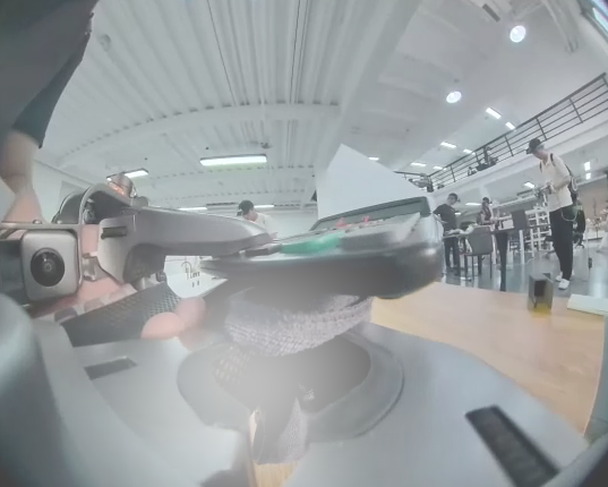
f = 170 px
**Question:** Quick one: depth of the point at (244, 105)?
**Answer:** approx. 1.74 m

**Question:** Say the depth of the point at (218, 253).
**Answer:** approx. 0.11 m

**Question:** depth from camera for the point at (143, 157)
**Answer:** approx. 2.31 m

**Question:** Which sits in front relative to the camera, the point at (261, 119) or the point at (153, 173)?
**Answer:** the point at (261, 119)

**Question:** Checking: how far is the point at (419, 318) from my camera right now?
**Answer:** approx. 0.49 m

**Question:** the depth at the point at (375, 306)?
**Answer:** approx. 0.67 m

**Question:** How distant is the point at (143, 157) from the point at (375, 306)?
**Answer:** approx. 4.27 m

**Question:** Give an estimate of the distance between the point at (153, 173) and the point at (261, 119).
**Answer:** approx. 3.15 m

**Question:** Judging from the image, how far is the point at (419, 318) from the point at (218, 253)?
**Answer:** approx. 0.63 m

